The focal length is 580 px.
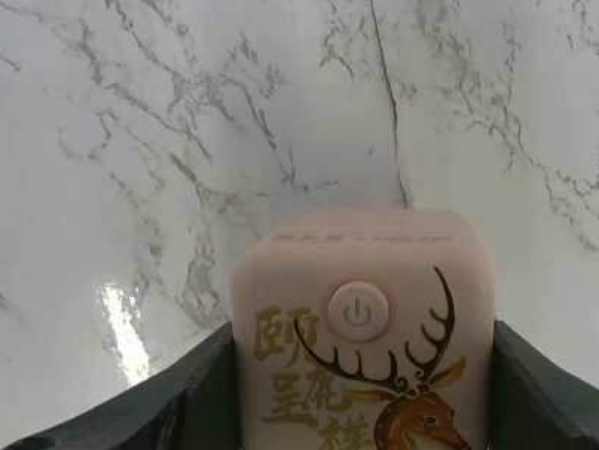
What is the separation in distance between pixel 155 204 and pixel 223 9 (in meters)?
0.064

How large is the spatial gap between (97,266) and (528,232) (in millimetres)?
145

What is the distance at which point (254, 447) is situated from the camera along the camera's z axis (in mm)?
131

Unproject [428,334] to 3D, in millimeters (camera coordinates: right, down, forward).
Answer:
(28, 23, 121)

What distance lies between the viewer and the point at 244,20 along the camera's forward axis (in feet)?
0.623

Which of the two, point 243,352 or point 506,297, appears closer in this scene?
point 243,352

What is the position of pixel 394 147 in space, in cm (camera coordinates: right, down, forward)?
(3.2, -2.6, 19.5)

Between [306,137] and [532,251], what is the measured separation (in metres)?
0.090

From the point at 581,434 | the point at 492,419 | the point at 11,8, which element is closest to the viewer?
the point at 581,434

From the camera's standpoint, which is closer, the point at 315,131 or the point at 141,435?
the point at 141,435

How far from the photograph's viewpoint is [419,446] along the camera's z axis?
0.124m

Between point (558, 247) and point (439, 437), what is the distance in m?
0.108

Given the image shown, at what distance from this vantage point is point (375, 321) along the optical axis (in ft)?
0.399

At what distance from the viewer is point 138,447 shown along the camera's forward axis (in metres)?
0.080

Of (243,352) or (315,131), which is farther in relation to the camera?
(315,131)

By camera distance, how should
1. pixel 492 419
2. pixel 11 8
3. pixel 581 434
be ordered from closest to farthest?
pixel 581 434, pixel 492 419, pixel 11 8

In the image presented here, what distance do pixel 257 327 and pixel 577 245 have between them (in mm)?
134

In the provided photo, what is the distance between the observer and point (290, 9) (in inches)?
7.50

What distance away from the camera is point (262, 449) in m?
0.131

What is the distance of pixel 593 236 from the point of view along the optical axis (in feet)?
0.663

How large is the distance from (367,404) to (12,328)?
0.124 metres

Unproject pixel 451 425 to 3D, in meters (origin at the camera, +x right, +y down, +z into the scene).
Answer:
(0.033, 0.044, 0.122)

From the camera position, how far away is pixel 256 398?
0.129m
